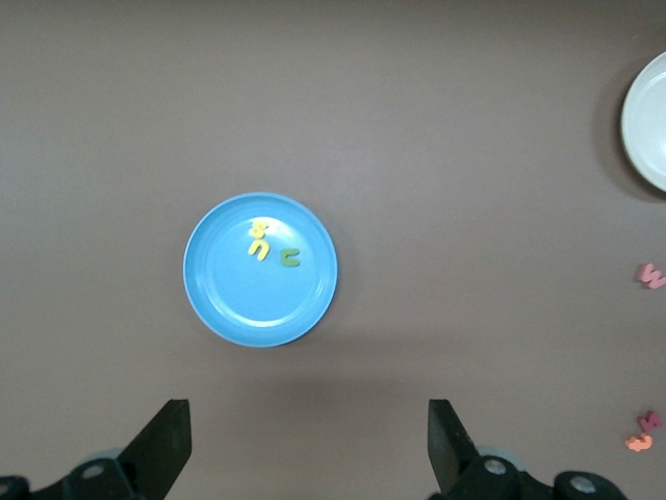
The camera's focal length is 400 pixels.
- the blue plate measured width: 8 inches
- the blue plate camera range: 21 inches
